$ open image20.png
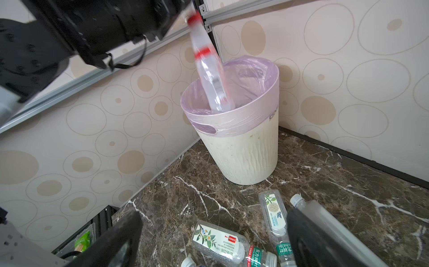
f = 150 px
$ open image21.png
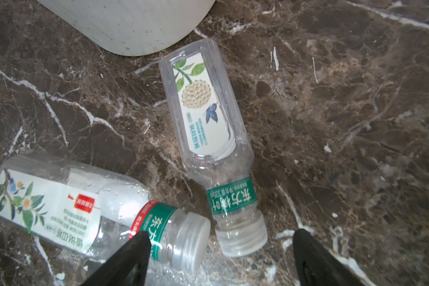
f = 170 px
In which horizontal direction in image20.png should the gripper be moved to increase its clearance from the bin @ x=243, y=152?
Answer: left
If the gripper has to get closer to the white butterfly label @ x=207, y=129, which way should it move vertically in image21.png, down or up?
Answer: up
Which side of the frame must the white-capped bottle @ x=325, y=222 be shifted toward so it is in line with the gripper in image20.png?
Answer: left
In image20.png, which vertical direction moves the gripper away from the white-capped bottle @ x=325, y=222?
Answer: up
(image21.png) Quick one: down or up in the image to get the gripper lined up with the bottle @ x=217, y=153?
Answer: up
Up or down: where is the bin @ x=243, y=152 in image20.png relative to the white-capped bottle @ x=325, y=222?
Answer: up
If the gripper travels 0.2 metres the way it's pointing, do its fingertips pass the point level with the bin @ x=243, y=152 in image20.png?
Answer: no
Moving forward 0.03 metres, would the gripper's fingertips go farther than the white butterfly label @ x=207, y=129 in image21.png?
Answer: no
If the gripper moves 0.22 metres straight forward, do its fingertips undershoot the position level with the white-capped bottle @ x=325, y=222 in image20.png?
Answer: no
